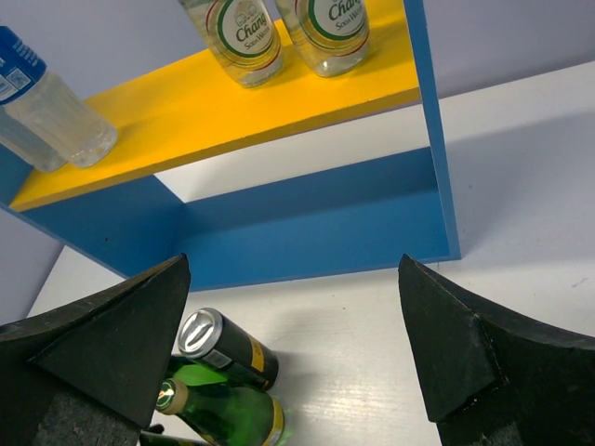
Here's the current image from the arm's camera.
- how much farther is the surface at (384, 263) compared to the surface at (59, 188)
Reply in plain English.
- Taking the surface at (59, 188) as the reference, the surface at (384, 263) is farther away by 8.5 centimeters.
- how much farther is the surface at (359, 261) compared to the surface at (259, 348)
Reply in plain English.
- Taking the surface at (259, 348) as the reference, the surface at (359, 261) is farther away by 7.2 centimeters.
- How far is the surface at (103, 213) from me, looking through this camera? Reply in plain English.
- From where the picture was taken, the surface at (103, 213) is about 56.5 centimeters away.
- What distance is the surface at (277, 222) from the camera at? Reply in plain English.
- The camera sees the surface at (277, 222) at a depth of 61.9 centimeters.
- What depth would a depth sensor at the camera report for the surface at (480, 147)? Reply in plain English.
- The surface at (480, 147) lies at roughly 55.2 centimeters from the camera.
